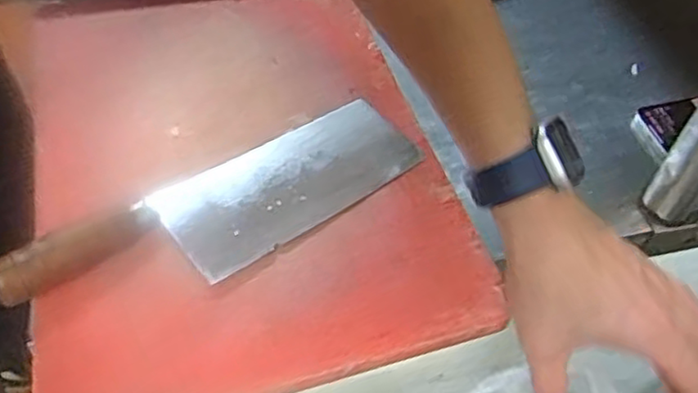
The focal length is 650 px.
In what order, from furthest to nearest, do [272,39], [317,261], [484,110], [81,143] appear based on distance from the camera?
[272,39] → [81,143] → [317,261] → [484,110]

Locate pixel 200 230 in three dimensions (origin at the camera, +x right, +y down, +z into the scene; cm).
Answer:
(-10.3, 2.3, 46.3)

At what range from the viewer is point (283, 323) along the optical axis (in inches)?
16.61

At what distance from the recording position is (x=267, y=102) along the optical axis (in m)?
0.569

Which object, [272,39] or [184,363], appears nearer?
[184,363]

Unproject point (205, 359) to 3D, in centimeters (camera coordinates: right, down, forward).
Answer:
(-8.6, 9.8, 40.8)

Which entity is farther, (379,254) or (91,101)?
(91,101)

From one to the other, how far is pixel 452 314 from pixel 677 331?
0.477 feet

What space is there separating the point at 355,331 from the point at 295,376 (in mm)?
46

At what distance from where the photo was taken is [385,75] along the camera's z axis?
0.598 m

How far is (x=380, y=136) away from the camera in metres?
0.547

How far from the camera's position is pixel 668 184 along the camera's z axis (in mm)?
496

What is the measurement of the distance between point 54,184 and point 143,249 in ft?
0.320

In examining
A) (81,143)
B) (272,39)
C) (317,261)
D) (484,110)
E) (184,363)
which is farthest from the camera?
(272,39)

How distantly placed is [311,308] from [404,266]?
7.2 cm

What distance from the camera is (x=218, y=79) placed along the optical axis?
0.584 metres

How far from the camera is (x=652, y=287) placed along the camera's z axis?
1.105 feet

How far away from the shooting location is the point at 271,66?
1.961 ft

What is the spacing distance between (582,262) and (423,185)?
201 millimetres

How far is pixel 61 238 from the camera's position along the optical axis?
43.2 centimetres

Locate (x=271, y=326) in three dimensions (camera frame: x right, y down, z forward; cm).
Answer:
(-4.8, 8.1, 42.1)

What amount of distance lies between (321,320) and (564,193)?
17.8cm

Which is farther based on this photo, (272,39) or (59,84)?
(272,39)
